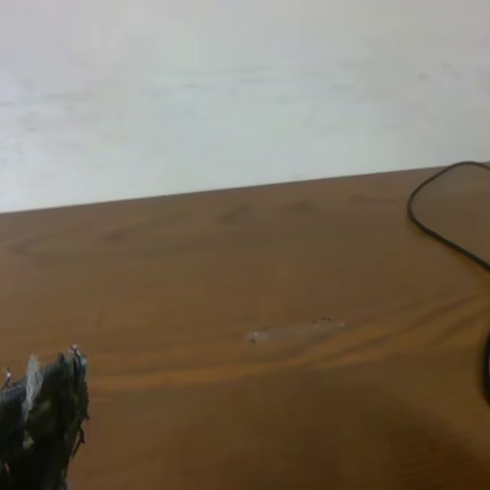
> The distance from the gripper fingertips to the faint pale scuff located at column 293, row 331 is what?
27.2 centimetres
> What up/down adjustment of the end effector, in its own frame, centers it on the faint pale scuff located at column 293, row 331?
down 14.6 centimetres
